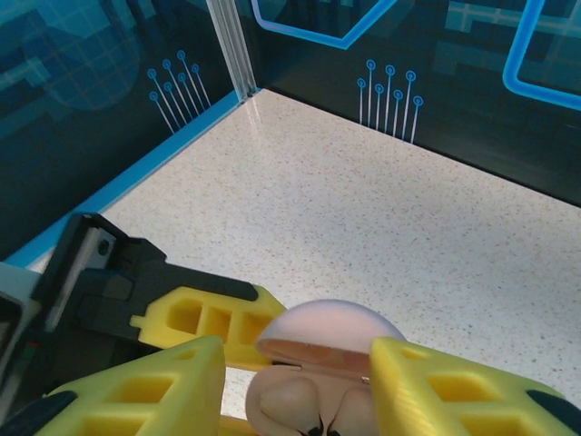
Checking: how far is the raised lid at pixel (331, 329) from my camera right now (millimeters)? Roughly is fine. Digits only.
93
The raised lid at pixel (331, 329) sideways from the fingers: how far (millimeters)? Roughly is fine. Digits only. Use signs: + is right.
+9
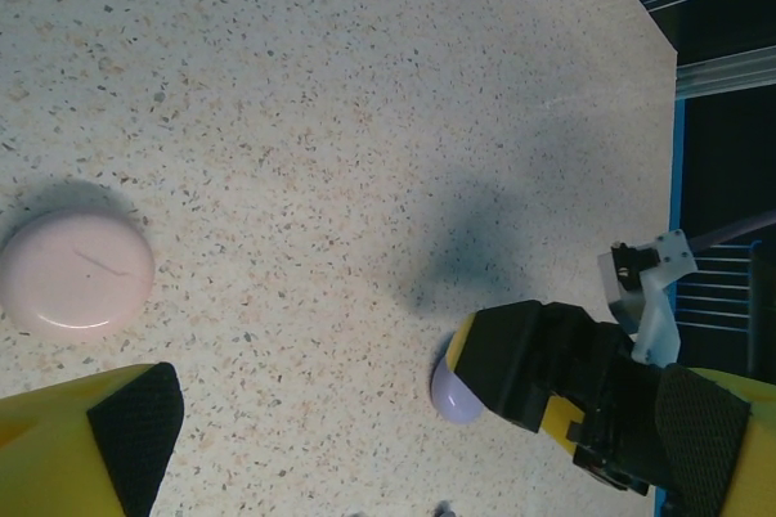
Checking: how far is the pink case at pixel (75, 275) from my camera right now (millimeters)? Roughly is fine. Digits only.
176
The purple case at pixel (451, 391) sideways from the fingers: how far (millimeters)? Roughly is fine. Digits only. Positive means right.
+22
